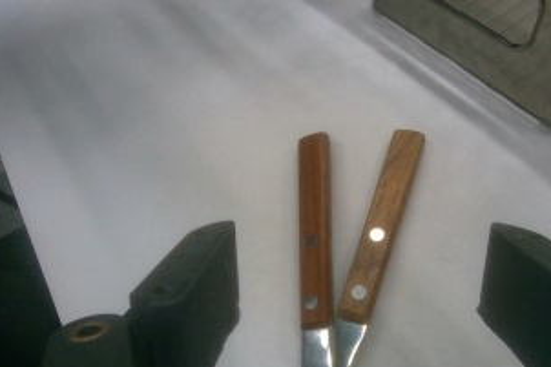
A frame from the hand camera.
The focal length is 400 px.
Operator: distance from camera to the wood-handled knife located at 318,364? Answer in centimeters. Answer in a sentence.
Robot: The distance from the camera to the wood-handled knife located at 318,364 is 15.0 cm.
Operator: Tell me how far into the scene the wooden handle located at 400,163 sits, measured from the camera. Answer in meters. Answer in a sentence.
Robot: Measured from the camera, the wooden handle located at 400,163 is 0.187 m away.
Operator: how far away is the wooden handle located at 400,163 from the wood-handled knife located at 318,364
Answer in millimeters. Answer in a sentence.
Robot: The distance from the wood-handled knife located at 318,364 to the wooden handle located at 400,163 is 97 mm.
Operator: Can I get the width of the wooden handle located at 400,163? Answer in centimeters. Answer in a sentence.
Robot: In reality, the wooden handle located at 400,163 is 1.4 cm wide.
